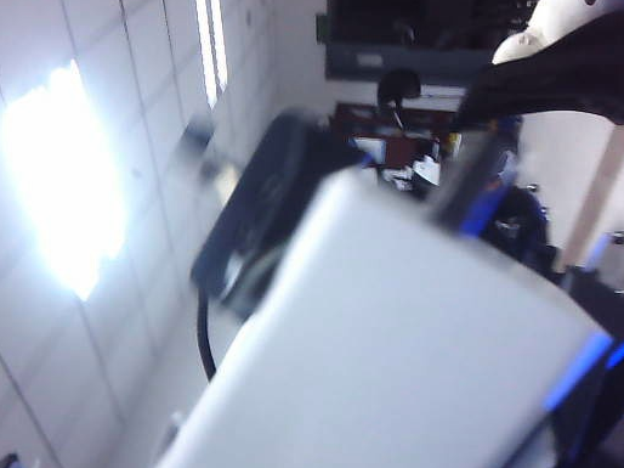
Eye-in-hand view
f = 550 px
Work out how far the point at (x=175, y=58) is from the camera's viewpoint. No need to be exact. Maybe 147 in.
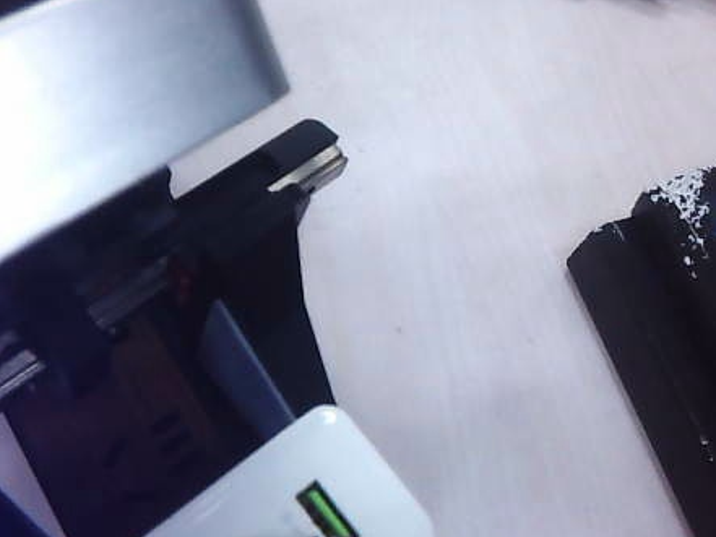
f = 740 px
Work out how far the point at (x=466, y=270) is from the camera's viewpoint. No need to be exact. Maybe 10 in.
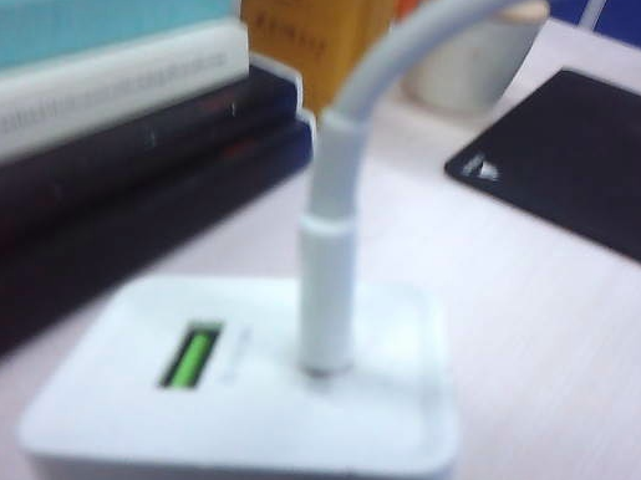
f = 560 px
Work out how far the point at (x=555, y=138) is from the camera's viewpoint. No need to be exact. Maybe 16 in.
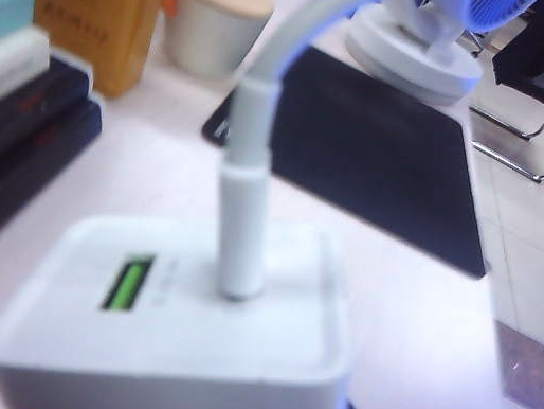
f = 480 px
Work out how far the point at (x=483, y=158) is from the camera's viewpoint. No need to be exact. Maybe 113 in.
